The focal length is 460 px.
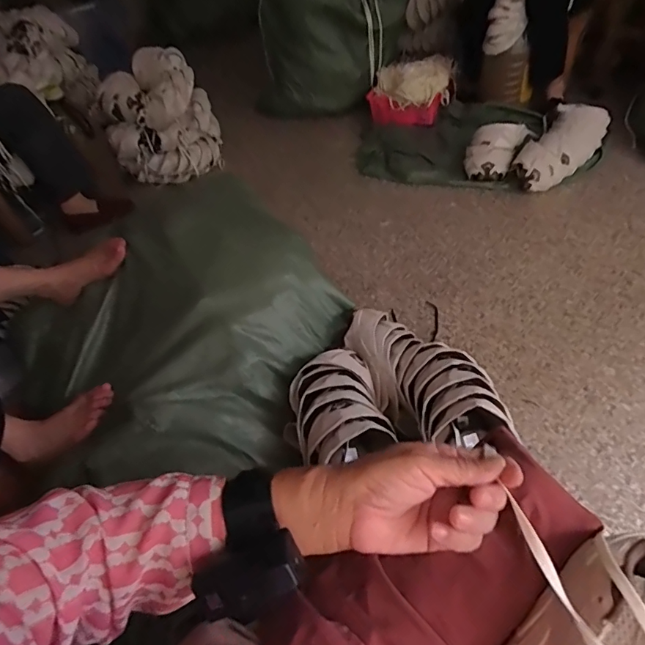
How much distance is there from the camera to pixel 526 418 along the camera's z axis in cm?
90.7

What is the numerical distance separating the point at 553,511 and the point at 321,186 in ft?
4.423

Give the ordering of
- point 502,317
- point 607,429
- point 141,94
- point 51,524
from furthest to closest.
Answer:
point 141,94 → point 502,317 → point 607,429 → point 51,524

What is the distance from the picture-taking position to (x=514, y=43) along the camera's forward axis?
5.034 feet

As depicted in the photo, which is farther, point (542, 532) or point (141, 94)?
point (141, 94)

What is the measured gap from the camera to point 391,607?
0.339 m

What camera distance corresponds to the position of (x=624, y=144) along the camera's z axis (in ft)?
4.836

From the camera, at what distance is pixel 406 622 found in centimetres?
33.1

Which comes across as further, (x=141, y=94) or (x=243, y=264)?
(x=141, y=94)

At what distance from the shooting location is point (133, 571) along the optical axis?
0.306 m

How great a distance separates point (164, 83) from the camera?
1322mm

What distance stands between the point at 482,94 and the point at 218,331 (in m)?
1.440

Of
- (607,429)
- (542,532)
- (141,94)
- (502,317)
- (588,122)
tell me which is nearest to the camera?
(542,532)

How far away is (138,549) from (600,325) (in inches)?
41.38

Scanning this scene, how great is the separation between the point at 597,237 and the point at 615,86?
847mm

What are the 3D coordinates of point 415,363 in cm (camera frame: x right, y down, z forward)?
(17.3, 7.6, 85.8)

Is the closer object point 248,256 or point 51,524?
point 51,524

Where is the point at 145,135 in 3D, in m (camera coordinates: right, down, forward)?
(-0.533, -0.564, 1.389)

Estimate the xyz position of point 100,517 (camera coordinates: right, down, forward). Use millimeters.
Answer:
(-152, 134, 315)

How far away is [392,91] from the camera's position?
1.697m

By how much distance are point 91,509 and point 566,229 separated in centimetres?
132.1

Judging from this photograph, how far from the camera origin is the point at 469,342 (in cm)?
104.9

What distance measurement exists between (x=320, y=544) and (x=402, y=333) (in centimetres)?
63.6
